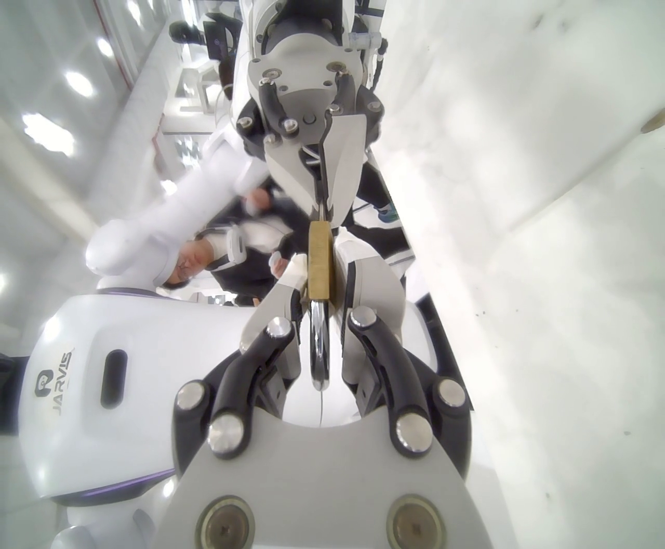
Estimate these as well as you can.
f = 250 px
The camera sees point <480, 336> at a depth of twenty-four centimetres.
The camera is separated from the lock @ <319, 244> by ten centimetres.
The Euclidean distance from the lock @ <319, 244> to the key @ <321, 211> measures two centimetres.
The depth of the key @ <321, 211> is twelve centimetres.
